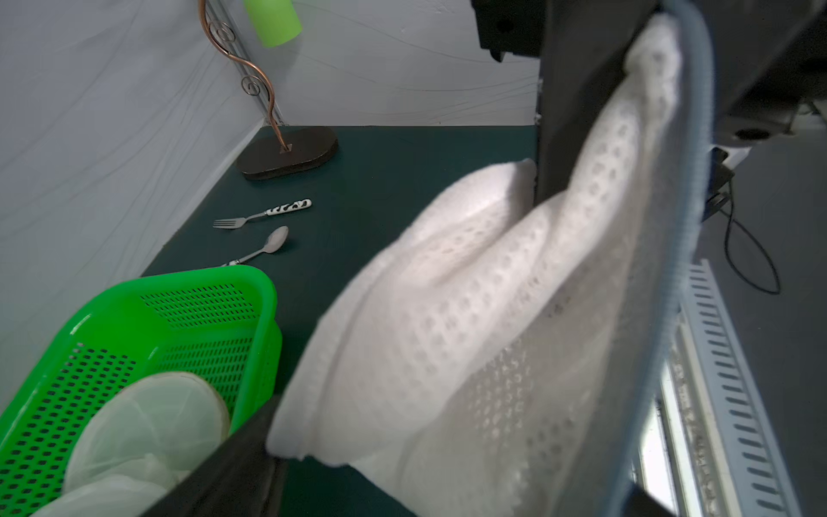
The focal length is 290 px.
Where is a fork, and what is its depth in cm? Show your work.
Pixel: (222, 223)
Edge pixels: (213, 227), (312, 204)
Apparent span = sqrt((312 - 213)**2 + (227 - 204)**2) = 102 px
Real span ~ 19.0 cm
Depth = focal length * real span / apparent span = 290 * 19.0 / 102 = 54.0 cm
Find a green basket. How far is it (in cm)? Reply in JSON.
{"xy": [194, 322], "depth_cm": 40.0}
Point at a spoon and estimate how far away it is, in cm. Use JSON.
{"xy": [277, 238], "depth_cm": 48.2}
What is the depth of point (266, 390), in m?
0.323
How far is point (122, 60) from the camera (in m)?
0.473
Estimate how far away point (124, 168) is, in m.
0.492
